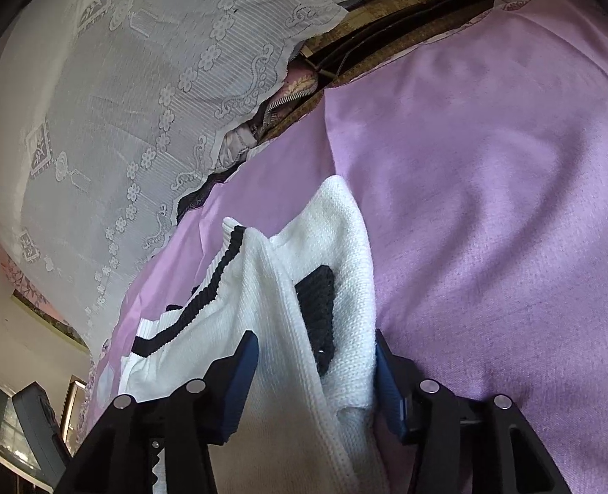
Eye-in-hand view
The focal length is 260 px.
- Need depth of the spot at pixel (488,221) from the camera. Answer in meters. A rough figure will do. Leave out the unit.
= 0.09
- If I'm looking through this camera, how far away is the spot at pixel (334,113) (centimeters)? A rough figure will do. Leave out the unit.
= 23
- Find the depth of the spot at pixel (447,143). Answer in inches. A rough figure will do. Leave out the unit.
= 5
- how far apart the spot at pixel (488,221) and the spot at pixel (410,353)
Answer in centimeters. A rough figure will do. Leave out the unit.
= 7
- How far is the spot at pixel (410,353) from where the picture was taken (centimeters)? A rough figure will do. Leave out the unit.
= 9
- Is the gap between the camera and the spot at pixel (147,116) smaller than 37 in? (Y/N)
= Y
